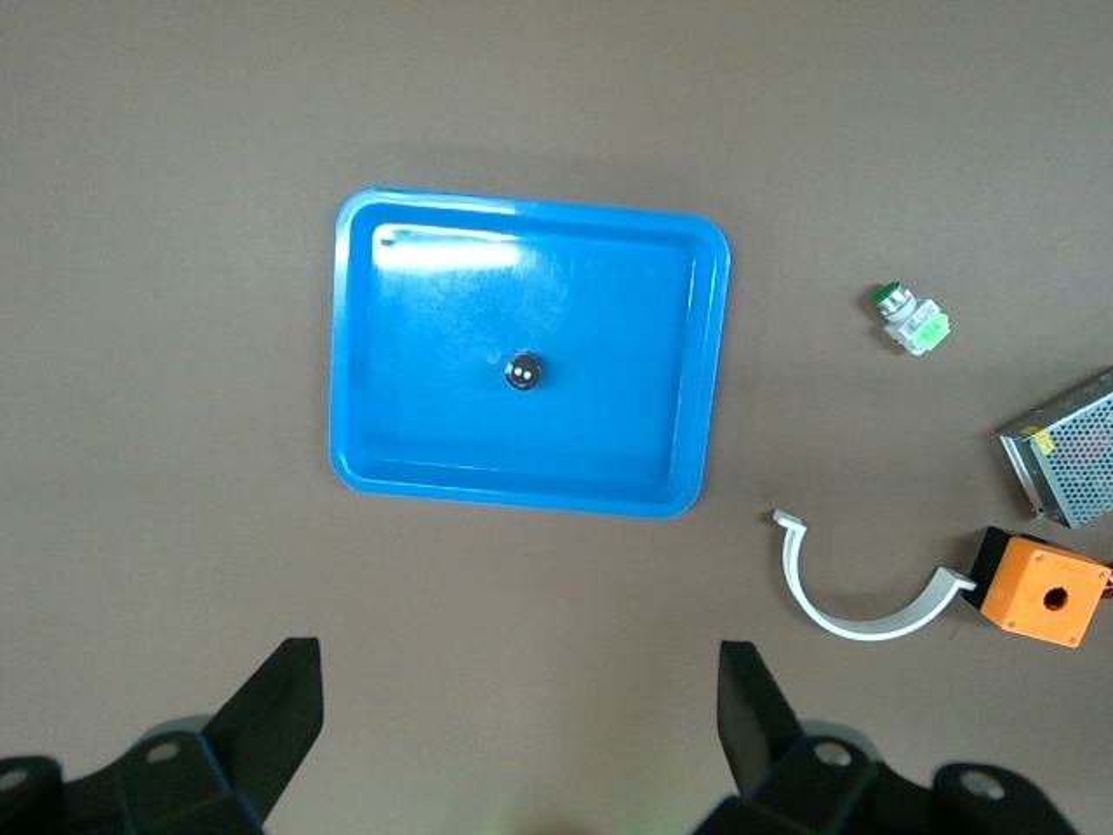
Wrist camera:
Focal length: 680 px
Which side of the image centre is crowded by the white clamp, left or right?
Right.

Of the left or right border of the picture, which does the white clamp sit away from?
Left.

